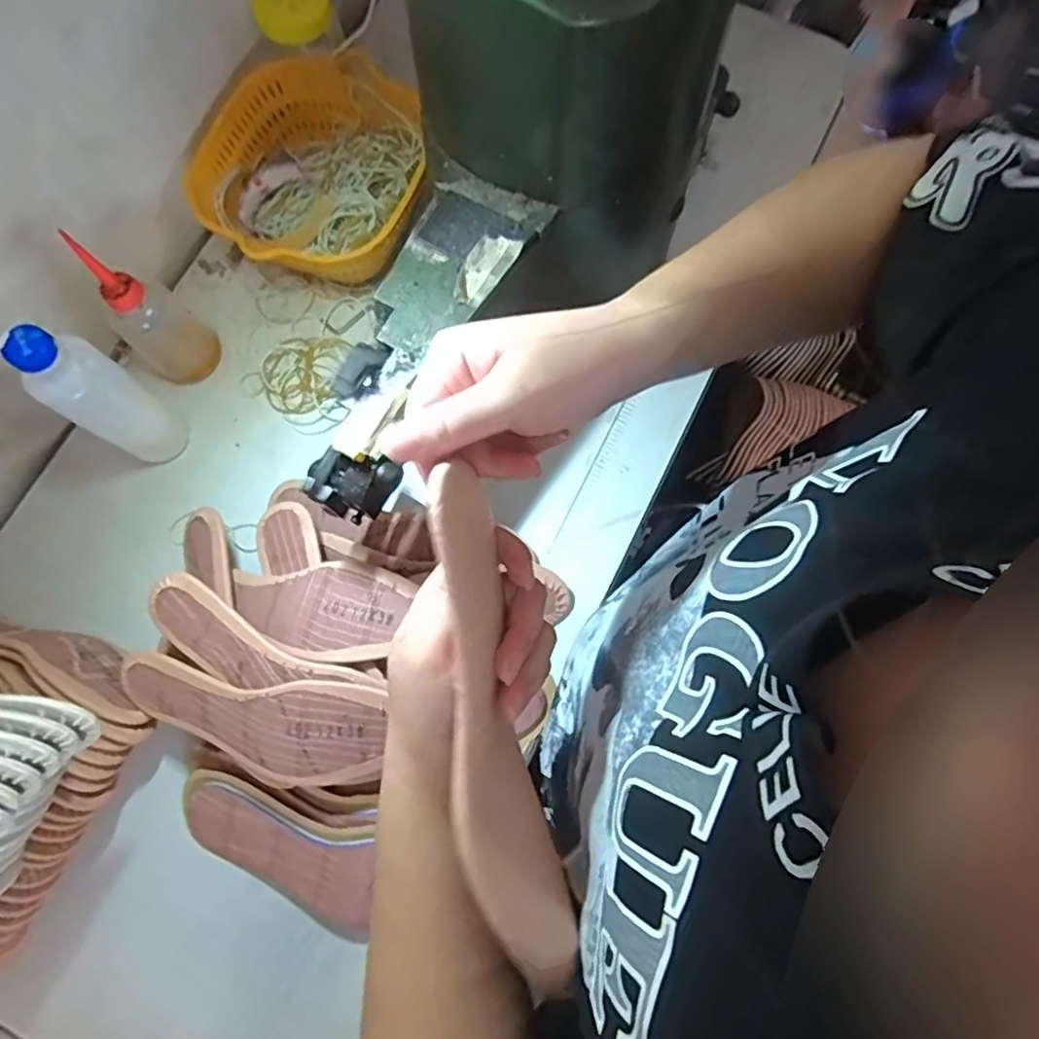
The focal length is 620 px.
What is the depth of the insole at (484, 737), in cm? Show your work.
Endpoints: (431, 472), (540, 1000)
True size ≈ 25.3 cm
Apparent size = sqrt((540 - 431)^2 + (1000 - 472)^2) = 539 px
Distance = focal length * true size / apparent size = 620 * 25.3 / 539 = 29.1 cm
